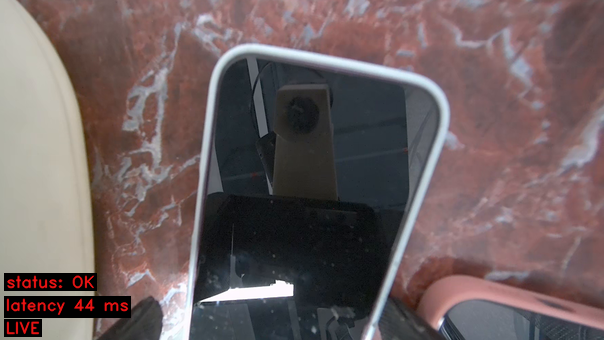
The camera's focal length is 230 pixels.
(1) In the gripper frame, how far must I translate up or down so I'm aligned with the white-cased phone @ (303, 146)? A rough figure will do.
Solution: Up: 6cm.
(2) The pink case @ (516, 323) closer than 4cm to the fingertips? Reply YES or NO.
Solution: NO.
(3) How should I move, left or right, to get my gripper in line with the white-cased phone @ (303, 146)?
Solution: Right.
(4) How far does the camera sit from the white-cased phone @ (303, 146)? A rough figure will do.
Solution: 8cm.
